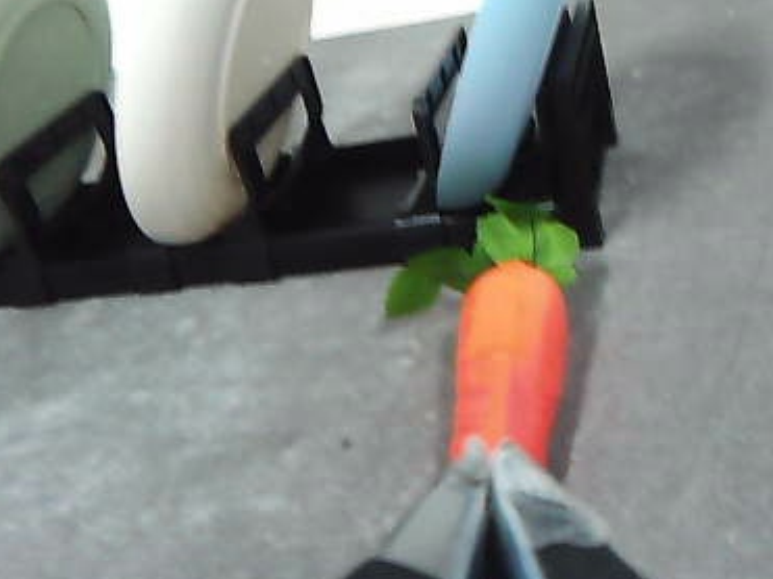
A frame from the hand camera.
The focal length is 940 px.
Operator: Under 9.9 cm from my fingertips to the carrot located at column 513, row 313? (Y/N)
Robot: N.
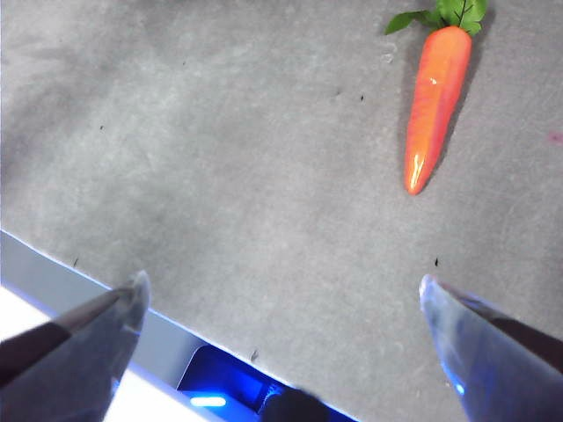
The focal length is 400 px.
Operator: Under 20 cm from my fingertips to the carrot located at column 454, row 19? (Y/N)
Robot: N.
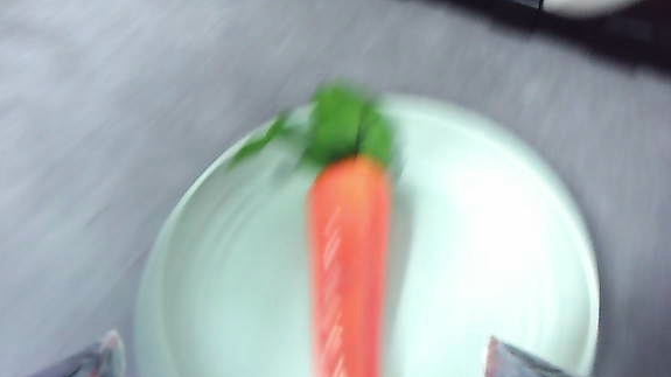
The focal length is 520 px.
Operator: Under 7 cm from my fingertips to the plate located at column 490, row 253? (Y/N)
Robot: N.
